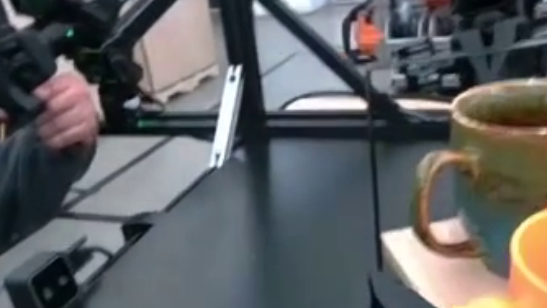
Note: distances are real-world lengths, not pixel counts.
Q: How far are point <393, 7> and point <519, 94> from each other?
A: That's roughly 209.7 cm.
Q: What is the distance between the camera and point <519, 94>?
A: Estimated at 36.0 cm.
Q: How far does point <235, 77> lie from the point of view of this shot?
A: Roughly 76.5 cm.
Q: Say which is more distant from the camera: point <66, 99> or point <393, 7>.
A: My answer is point <393, 7>.
Q: Can you see whether point <236, 154> or point <79, 215> is farther from the camera?
A: I think point <79, 215>.
Q: Please estimate how far point <79, 215> lies from point <102, 202>.
A: Best guess: 12.3 cm.
